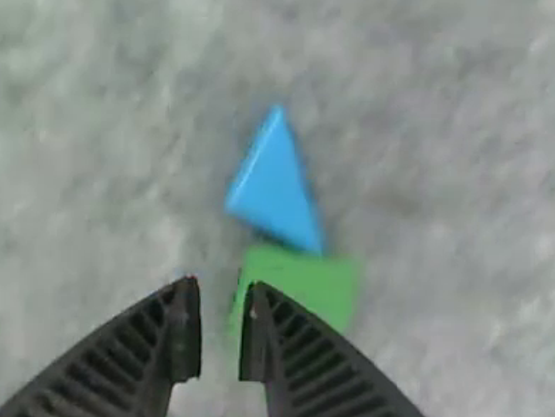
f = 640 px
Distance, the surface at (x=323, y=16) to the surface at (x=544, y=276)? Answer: 5 in.
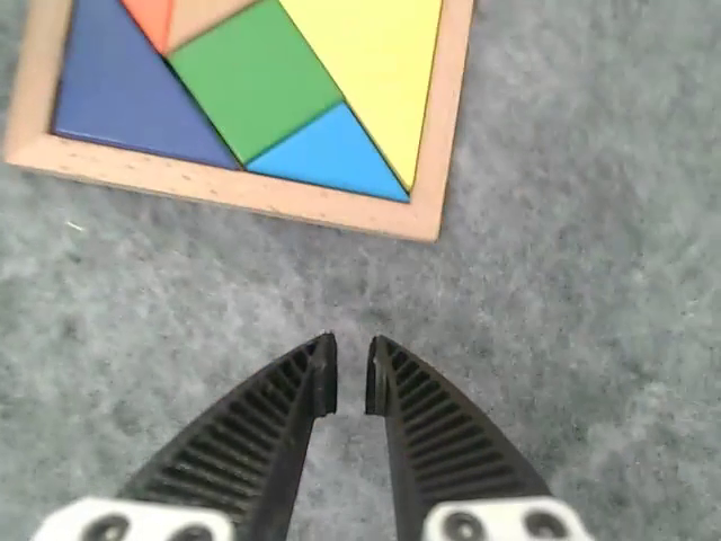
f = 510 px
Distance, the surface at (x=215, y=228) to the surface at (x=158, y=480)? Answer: 3 in.
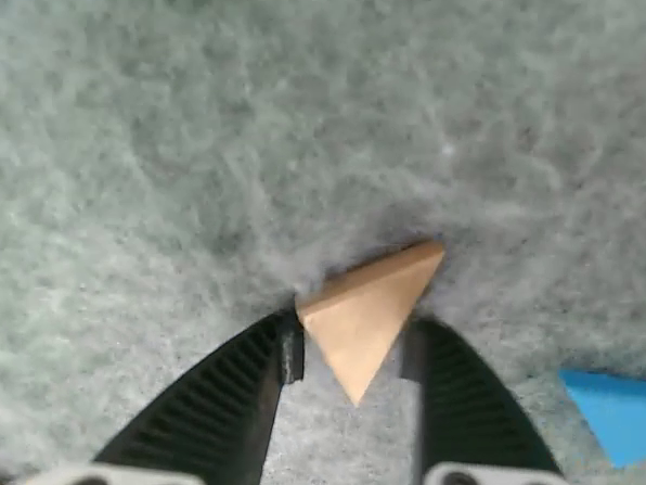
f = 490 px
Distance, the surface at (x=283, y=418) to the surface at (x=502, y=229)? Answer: 3 in.
